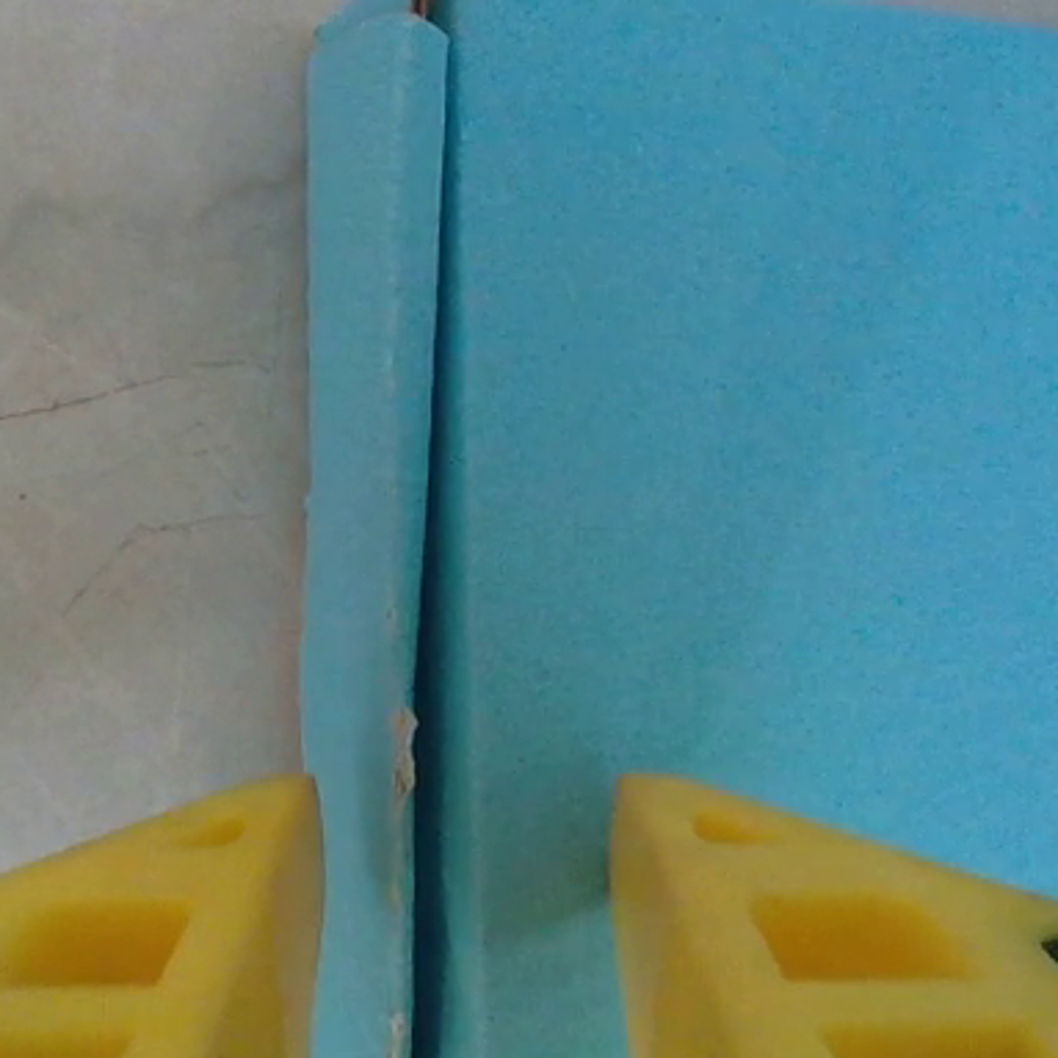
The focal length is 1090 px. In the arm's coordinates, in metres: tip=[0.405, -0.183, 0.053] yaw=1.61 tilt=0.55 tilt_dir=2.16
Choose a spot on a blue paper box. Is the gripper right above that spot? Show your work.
Blue paper box: pixel (838, 390)
Spot straight below the gripper: (465, 833)
Gap right in the image ≈ 0.037 m
Gap up in the image ≈ 0.036 m
Image right, in the arm's axes = (cos(yaw), sin(yaw)) = (cos(1.61), sin(1.61)) = (-0.039, 0.999)
Image up, in the arm's axes = (-sin(yaw), cos(yaw)) = (-0.999, -0.039)
Move = gap right * image right + gap up * image up = 0.037 * (-0.039, 0.999) + 0.036 * (-0.999, -0.039) = (-0.037, 0.036) m
Target = tip + move = (0.405, -0.183) + (-0.037, 0.036) = (0.368, -0.147) m
Distance to move = sqrt((-0.037)^2 + 0.036^2) = 0.052 m
Lined up (within 0.02 m)? 0.052 >= 0.02, so no
